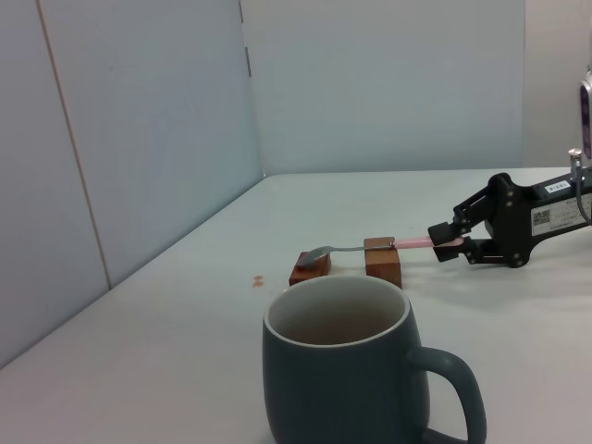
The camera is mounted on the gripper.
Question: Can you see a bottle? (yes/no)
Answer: no

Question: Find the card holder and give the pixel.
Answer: not found

